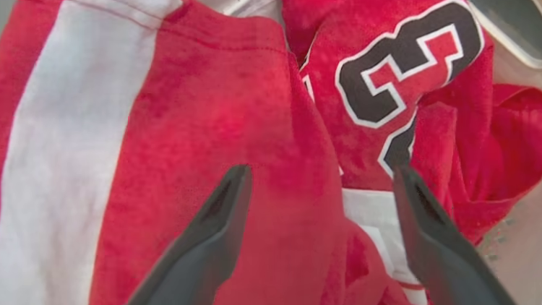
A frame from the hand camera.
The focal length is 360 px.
Question: I'm wondering how far the clothing at pixel (197,125) is from the spot at (378,221).
1) 10.0 cm
2) 17.1 cm
Answer: 1)

Question: Find the distance between the clothing at pixel (197,125) and the camera.
1) 16.0 cm
2) 73.9 cm
3) 34.4 cm
Answer: 1)

Question: How far is it from the spot at (238,37) over to the spot at (426,265)?
1) 13.4 cm
2) 6.7 cm
Answer: 1)

Question: What's the distance between the spot at (291,203) and the spot at (153,48)?
1) 8.7 cm
2) 5.2 cm
3) 3.1 cm
4) 1.9 cm
Answer: 1)

Question: How far back from the lens is the spot at (378,221)?
1) 17.6 cm
2) 8.2 cm
3) 3.8 cm
Answer: 1)

